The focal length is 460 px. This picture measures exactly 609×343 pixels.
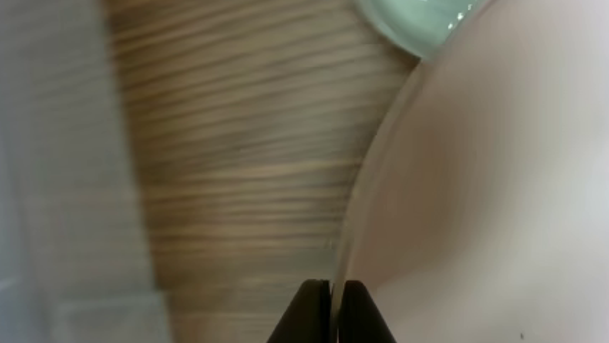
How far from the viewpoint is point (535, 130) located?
0.093m

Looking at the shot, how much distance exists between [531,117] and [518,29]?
0.018 meters

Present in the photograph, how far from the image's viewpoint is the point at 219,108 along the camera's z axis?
0.273 m

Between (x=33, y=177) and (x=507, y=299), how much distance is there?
0.290m

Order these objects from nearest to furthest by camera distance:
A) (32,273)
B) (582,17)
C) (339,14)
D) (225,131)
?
(582,17), (339,14), (225,131), (32,273)

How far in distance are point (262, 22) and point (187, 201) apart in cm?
11.7

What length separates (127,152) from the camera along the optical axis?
0.286 meters

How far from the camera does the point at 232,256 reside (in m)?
0.289

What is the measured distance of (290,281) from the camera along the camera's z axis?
28.7 centimetres

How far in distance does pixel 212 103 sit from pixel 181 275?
0.110 m

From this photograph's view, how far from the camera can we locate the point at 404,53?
0.827ft

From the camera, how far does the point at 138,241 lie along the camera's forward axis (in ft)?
0.971

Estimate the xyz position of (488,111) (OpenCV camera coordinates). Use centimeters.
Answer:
(3.7, -1.2, 9.0)

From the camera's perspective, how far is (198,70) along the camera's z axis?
0.888ft

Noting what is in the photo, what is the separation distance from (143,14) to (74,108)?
7.2 centimetres

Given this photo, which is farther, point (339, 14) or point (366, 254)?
point (339, 14)

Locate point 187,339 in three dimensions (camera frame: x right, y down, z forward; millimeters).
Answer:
(-74, 106, 304)

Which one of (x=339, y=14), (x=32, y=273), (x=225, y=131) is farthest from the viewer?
(x=32, y=273)

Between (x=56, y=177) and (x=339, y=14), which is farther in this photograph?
(x=56, y=177)

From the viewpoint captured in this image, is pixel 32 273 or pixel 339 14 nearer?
pixel 339 14

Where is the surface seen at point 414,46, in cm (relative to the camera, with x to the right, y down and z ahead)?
(6.1, -7.0, 25.0)

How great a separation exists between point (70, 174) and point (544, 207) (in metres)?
0.277

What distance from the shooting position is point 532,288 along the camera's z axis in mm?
103
